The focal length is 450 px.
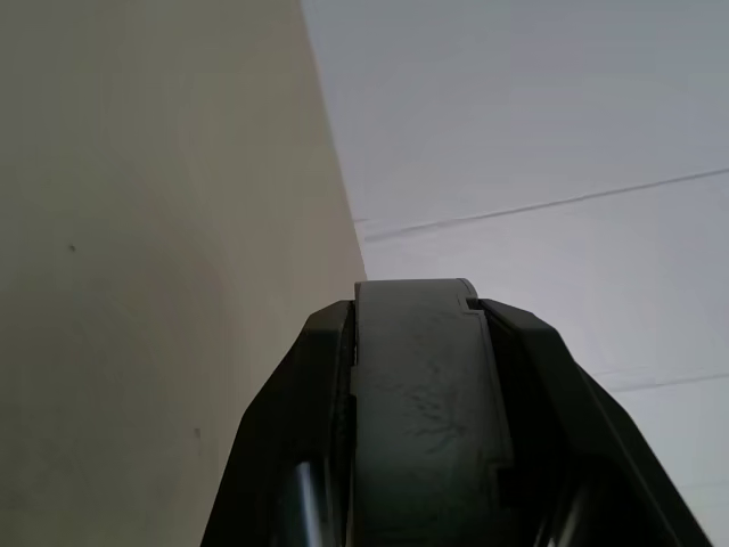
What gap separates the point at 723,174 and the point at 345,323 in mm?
687

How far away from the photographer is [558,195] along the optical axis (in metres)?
0.59

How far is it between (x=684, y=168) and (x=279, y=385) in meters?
0.67

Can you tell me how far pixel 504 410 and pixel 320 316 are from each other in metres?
0.04

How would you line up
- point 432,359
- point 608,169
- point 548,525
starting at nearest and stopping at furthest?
1. point 548,525
2. point 432,359
3. point 608,169

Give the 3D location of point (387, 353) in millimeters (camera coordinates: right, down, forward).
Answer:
(4, 14, 79)

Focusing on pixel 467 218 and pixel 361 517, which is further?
pixel 467 218

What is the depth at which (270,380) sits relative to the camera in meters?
0.07

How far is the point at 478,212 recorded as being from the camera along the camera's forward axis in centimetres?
61.3

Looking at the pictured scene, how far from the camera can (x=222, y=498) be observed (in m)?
0.06

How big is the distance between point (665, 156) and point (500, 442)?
63.7 cm

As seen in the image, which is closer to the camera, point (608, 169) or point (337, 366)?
point (337, 366)

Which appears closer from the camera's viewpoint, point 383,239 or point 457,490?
point 457,490

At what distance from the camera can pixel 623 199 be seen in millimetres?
588

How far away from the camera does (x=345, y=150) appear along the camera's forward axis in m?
0.59

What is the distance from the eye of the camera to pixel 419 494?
6.2 cm

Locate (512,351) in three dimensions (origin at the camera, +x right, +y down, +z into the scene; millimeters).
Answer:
(23, 12, 71)

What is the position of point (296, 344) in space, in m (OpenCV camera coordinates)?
(-0.011, 0.011, 0.073)

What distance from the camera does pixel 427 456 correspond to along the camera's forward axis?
0.213 feet

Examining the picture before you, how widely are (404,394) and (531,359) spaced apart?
0.02 meters

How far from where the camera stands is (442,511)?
61 millimetres

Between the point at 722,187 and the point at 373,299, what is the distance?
2.223ft

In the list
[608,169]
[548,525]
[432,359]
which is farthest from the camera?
[608,169]
